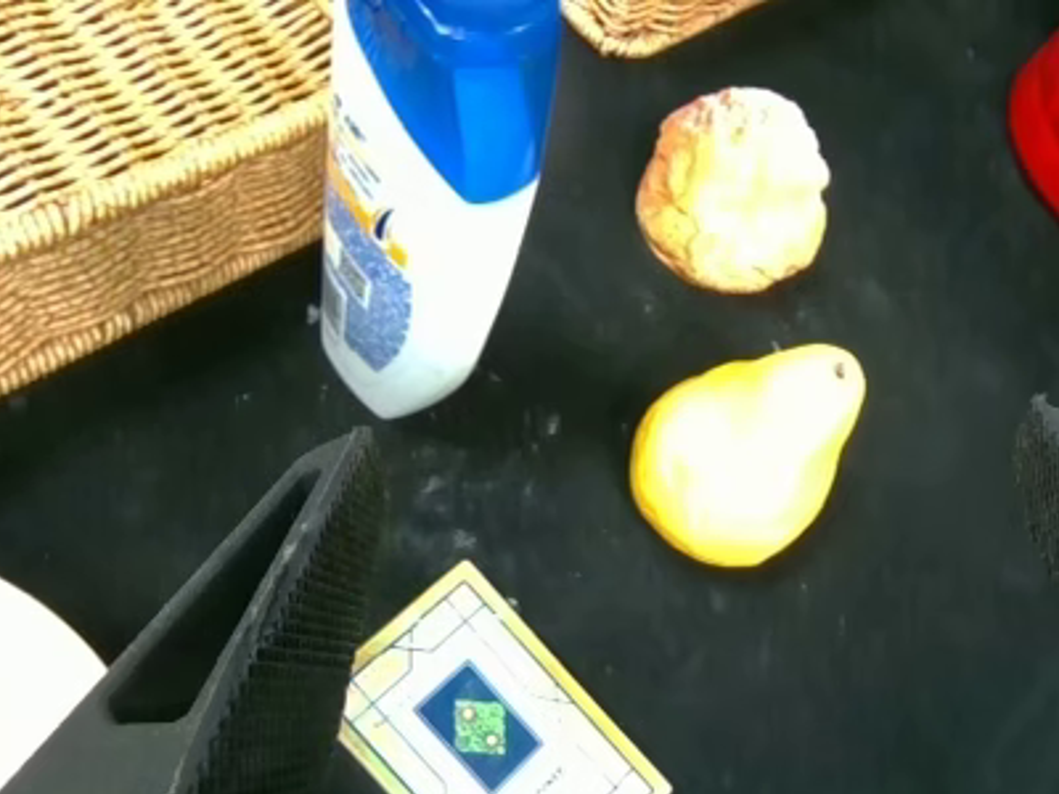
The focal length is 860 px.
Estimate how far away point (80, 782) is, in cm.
6.7
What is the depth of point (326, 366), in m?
0.29
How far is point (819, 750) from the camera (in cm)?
30.3
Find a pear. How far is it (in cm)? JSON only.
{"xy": [742, 435], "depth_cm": 27.0}
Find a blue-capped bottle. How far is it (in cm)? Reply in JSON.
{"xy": [443, 62], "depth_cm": 15.2}
